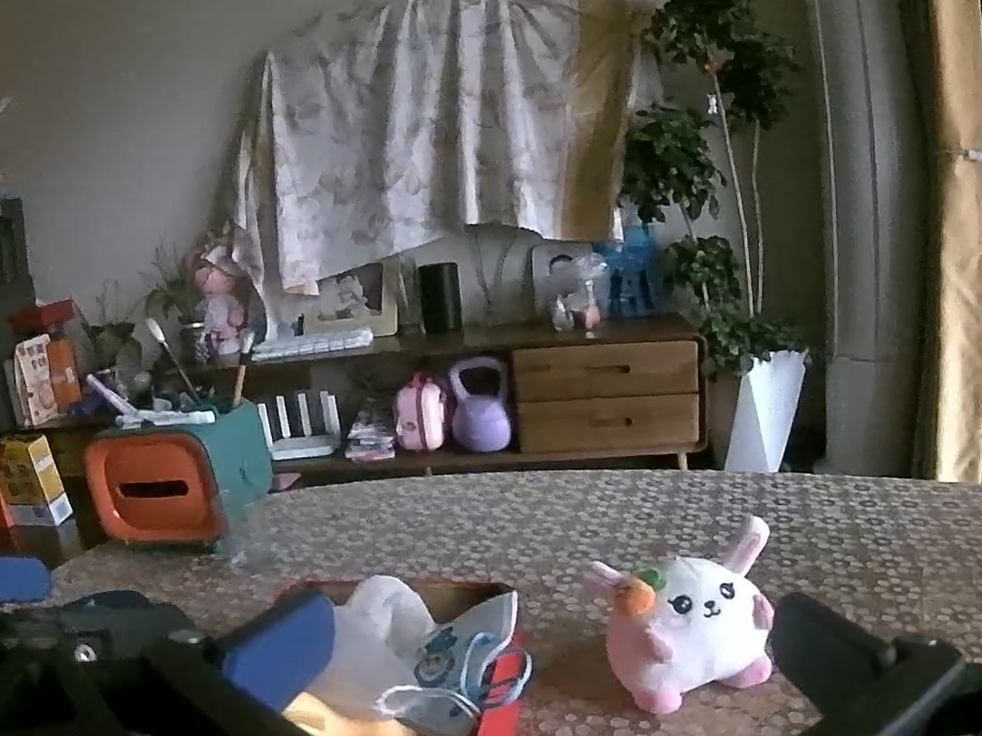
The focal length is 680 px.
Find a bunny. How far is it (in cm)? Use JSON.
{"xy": [689, 622], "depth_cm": 38.9}
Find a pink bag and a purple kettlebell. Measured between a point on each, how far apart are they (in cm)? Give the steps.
Pink bag: pixel (422, 397), depth ≈ 183.7 cm
Purple kettlebell: pixel (482, 417), depth ≈ 182.4 cm
Difference in the image plane ≈ 17.8 cm
Depth difference = 183.7 − 182.4 = 1.3 cm
Distance = √(difference in the image plane² + depth difference²) = √(17.8² + 1.3²) = 17.8 cm
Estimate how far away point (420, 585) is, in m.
0.47
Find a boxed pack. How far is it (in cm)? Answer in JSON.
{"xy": [29, 474], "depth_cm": 181.6}
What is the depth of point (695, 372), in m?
1.77
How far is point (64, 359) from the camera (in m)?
2.01
